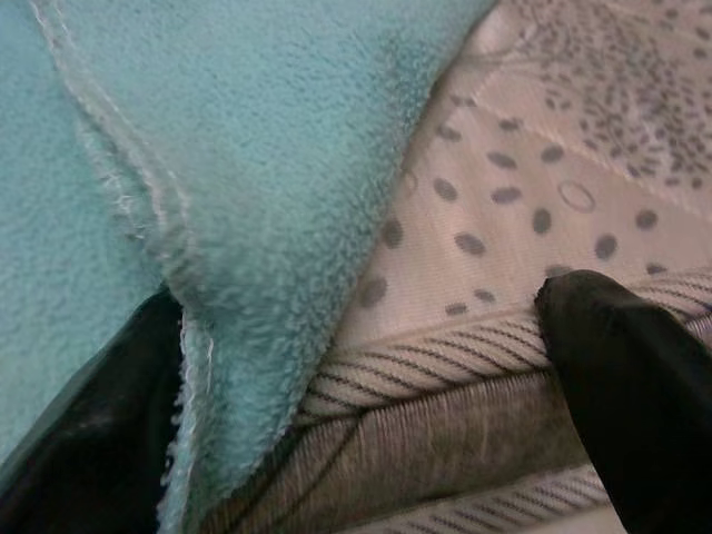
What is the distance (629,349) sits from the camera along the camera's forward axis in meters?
0.070

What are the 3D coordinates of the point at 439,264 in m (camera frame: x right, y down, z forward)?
(0.019, 0.000, 0.103)

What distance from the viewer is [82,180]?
0.089 metres

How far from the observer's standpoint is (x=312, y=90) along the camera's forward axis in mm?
94

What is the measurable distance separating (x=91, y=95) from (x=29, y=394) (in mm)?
57

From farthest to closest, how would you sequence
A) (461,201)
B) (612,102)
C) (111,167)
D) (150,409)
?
(612,102) > (461,201) > (111,167) > (150,409)

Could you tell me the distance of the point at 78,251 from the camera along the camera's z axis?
0.085 m

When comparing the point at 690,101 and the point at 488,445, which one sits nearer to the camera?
the point at 488,445

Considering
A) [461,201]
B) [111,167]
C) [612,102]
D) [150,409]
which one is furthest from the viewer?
[612,102]

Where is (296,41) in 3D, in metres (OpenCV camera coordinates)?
(-0.013, -0.049, 0.099)

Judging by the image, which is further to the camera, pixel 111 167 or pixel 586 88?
pixel 586 88

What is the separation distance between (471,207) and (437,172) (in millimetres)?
12

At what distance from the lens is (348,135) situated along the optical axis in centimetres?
8.9

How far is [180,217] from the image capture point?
0.071 meters

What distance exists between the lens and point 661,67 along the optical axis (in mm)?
142

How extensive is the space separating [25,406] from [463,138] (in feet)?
0.363

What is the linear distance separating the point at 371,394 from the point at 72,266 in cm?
6.0

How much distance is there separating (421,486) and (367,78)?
85 mm

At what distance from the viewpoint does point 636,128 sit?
0.132 m

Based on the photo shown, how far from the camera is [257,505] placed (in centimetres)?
7.8

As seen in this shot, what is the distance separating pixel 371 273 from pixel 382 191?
17 mm

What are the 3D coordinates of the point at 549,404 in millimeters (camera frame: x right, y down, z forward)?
(40, 29, 93)

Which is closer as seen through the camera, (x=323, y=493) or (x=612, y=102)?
(x=323, y=493)
